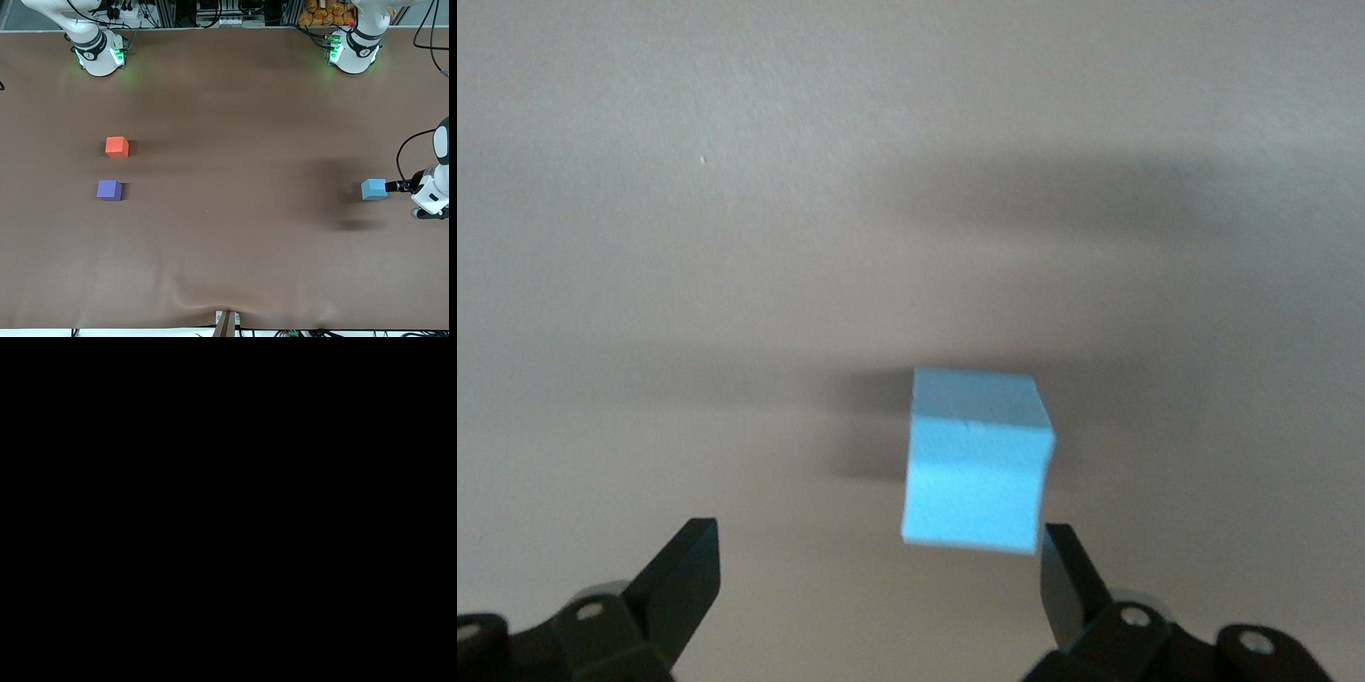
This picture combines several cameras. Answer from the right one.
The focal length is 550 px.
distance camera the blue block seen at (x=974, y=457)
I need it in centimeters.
22.0 centimeters
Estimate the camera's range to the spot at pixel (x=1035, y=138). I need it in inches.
9.5 inches
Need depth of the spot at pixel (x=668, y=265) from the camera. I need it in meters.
0.265 meters
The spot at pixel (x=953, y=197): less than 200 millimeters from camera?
no
